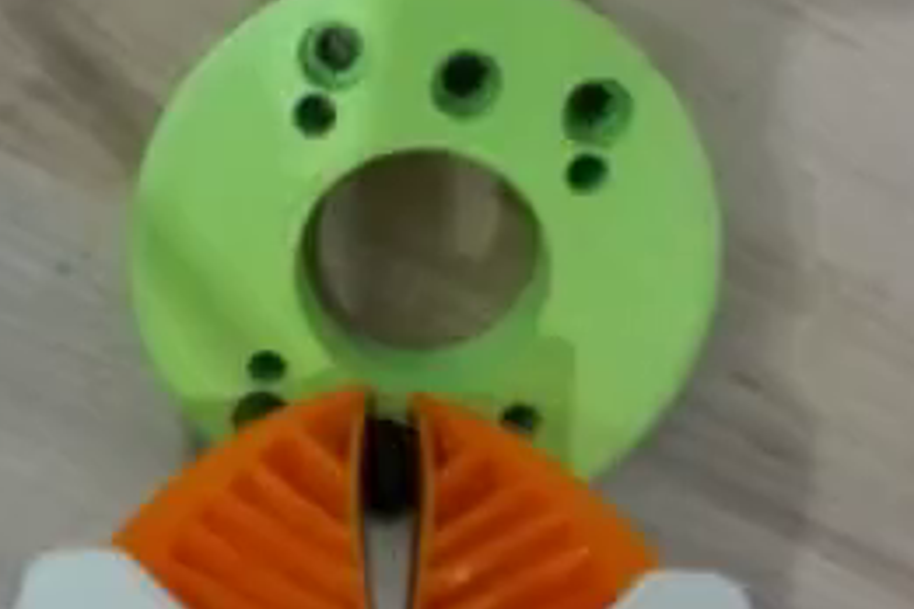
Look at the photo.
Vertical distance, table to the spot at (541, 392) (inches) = 0.8
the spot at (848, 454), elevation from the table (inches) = 0.0
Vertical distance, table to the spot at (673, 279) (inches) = 0.8
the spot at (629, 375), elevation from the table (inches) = 0.8
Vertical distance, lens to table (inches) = 8.1
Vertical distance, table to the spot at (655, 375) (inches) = 0.8
